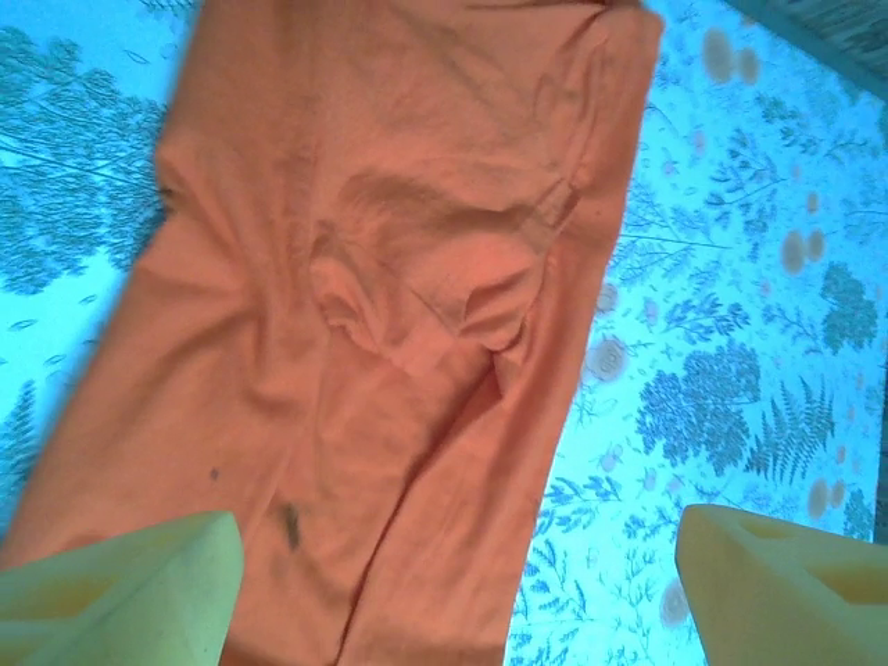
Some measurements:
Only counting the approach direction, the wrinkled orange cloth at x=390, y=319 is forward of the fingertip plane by 16.1 centimeters.
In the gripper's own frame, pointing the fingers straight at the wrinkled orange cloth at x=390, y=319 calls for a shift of 3.0 centimeters left and 3.3 centimeters down.
